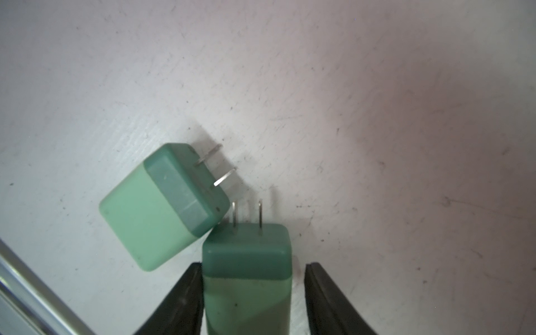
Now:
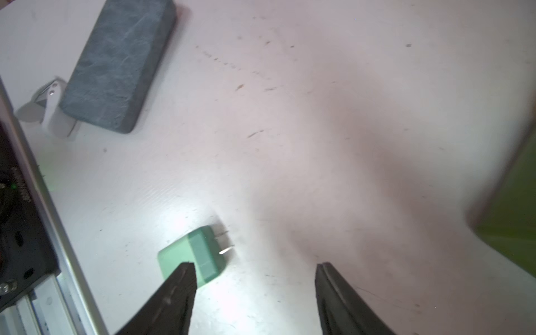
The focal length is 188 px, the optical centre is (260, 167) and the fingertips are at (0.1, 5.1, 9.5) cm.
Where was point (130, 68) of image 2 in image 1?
out of view
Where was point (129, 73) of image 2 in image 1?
out of view
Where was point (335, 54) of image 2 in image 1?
out of view
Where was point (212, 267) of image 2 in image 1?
[203, 209]
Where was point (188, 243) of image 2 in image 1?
[147, 176]
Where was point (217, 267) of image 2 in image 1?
[212, 207]
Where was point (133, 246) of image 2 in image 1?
[72, 200]
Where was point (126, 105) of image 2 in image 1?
out of view
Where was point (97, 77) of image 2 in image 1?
out of view
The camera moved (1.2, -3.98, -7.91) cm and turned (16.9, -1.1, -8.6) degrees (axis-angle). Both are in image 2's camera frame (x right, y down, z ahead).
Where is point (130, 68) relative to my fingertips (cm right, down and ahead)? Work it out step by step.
In image 1: out of view, so can't triangulate
Depth by eye ≈ 20.2 cm
Right of the camera ≈ -14.0 cm
Down from the camera ≈ -9.9 cm
From the fingertips = (right, down, depth) − fingertips = (-14.0, -9.9, 20.2) − (0.1, 5.1, 9.5) = (-14.1, -15.0, 10.7) cm
Between the fingers? no
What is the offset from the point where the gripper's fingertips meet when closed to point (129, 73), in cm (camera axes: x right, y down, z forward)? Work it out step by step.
In image 1: out of view, so can't triangulate
Depth by eye ≈ 20.1 cm
Right of the camera ≈ -14.0 cm
Down from the camera ≈ -9.4 cm
From the fingertips = (right, down, depth) − fingertips = (-14.0, -9.4, 20.1) − (0.1, 5.1, 9.5) = (-14.1, -14.5, 10.6) cm
Between the fingers? no
